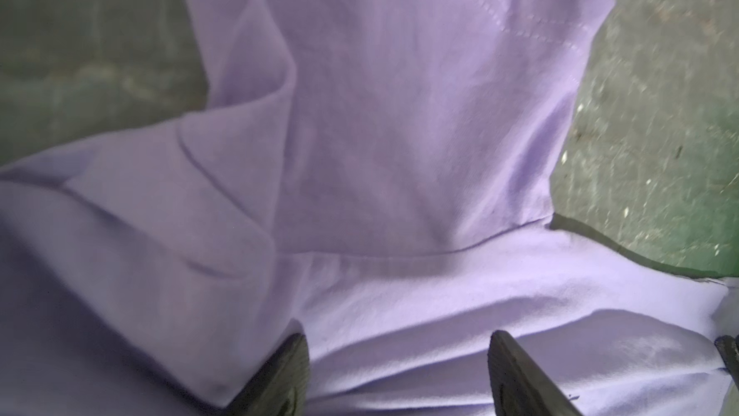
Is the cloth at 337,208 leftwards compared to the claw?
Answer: yes
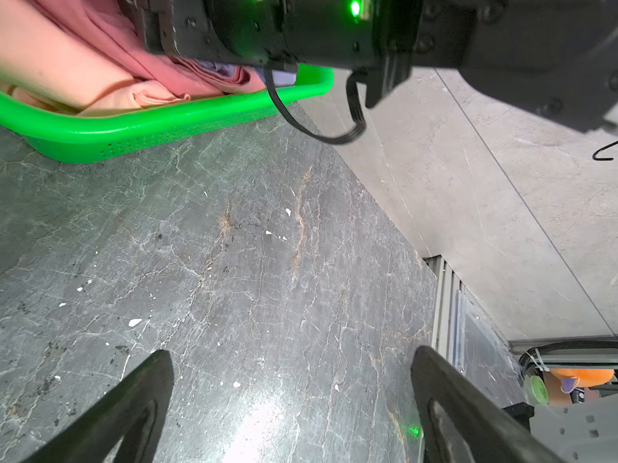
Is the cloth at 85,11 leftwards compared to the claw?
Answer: yes
